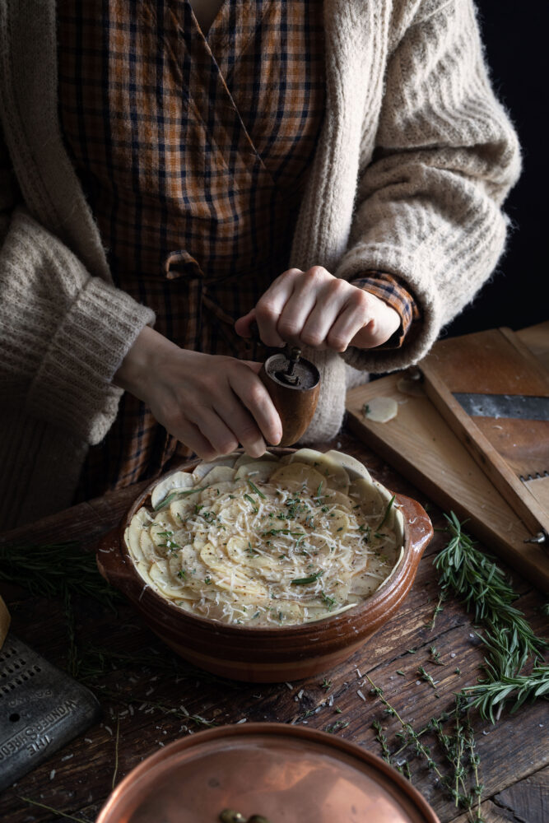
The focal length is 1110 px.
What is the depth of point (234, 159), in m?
1.224
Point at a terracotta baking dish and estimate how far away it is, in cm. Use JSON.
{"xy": [262, 641], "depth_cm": 96.9}
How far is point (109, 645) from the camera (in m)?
1.083
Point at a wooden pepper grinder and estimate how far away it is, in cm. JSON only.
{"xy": [291, 391], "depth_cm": 106.7}
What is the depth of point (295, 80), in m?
1.206
